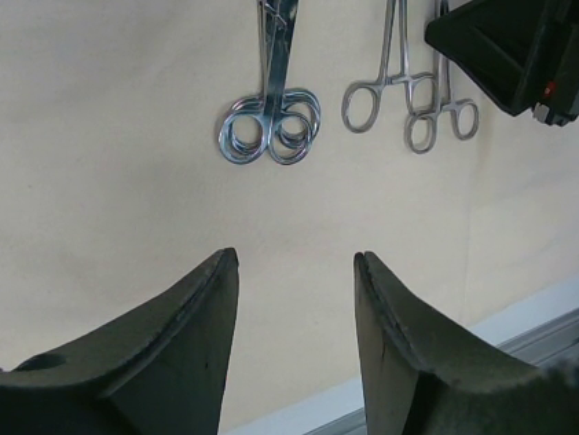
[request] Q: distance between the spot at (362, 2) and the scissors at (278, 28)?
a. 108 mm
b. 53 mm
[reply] b.
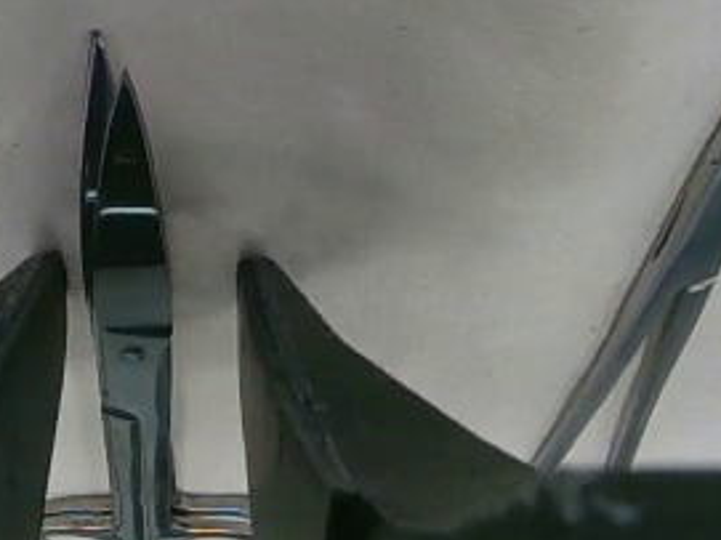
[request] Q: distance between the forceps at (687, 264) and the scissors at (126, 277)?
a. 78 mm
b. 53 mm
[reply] a.
